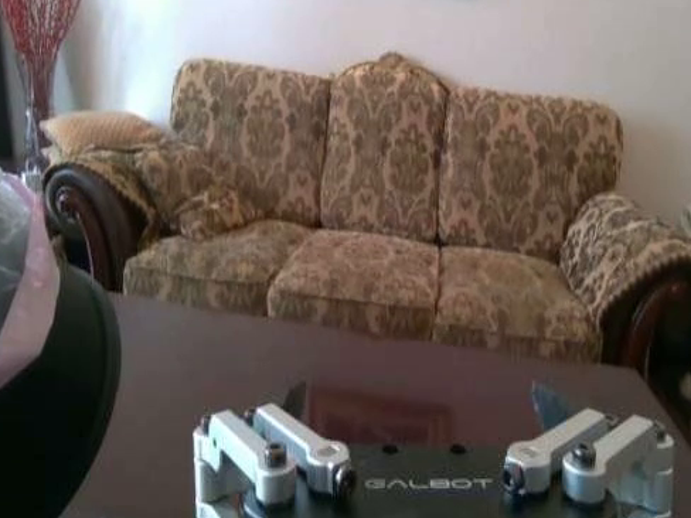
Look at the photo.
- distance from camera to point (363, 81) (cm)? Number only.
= 207.7
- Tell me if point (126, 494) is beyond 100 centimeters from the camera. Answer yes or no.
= No.
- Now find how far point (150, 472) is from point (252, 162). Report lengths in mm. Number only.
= 1511
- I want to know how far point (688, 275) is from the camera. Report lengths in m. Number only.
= 1.283
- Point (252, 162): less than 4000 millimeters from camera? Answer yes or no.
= Yes.
